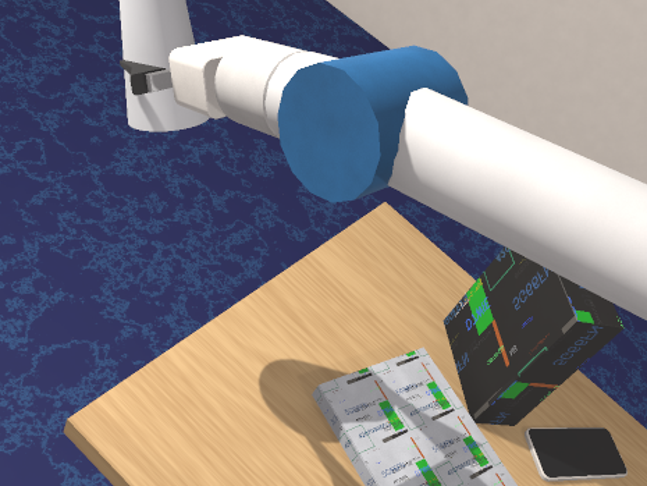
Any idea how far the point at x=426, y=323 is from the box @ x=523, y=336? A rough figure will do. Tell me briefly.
Measured in 3D, the distance from the point at x=426, y=323 to the box @ x=523, y=336 is 177 mm.
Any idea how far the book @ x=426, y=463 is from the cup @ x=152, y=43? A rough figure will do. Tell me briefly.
Measured in 3D, the distance from the book @ x=426, y=463 to the cup @ x=152, y=43 is 513 mm.
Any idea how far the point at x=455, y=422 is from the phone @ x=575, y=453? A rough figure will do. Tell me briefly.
Measured in 3D, the distance from the point at x=455, y=422 to the phone @ x=575, y=453 is 180 mm.
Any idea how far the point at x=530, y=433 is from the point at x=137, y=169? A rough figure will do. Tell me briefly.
Measured in 3D, the distance from the point at x=530, y=433 to the point at x=137, y=169 is 1709 mm.
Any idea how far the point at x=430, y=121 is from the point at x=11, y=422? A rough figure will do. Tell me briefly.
Measured in 3D, the distance from the point at x=430, y=121 to the point at x=11, y=422 is 1533 mm.
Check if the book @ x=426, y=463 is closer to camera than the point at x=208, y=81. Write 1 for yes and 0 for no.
0
